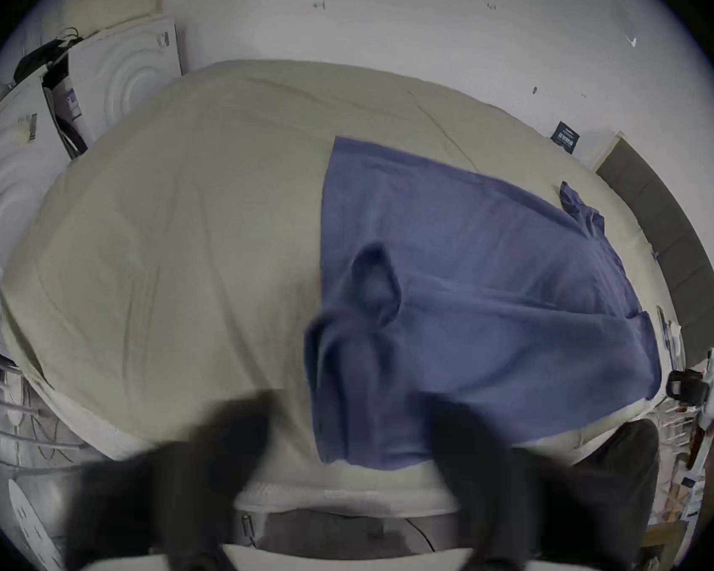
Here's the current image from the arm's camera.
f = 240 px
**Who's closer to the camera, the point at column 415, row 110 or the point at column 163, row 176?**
The point at column 163, row 176.

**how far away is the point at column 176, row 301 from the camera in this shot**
Approx. 15.5 centimeters.

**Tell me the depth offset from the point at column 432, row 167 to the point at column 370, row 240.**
Approx. -8.1 centimeters.

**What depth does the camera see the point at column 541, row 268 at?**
Approx. 23.2 centimeters.

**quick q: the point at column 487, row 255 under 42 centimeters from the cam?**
Yes.

